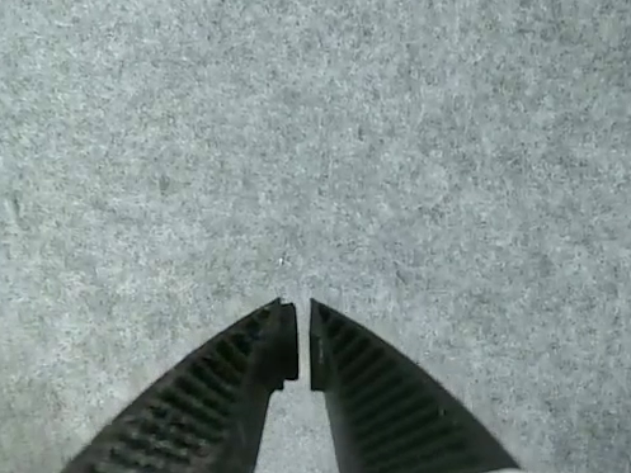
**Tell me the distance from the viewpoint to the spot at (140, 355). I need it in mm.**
Around 293 millimetres

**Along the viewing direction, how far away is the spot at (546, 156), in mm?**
Around 240 millimetres

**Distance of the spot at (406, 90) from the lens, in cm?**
Around 24.7 centimetres

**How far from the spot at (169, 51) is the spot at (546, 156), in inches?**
Around 6.8 inches

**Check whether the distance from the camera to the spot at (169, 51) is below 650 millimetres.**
Yes

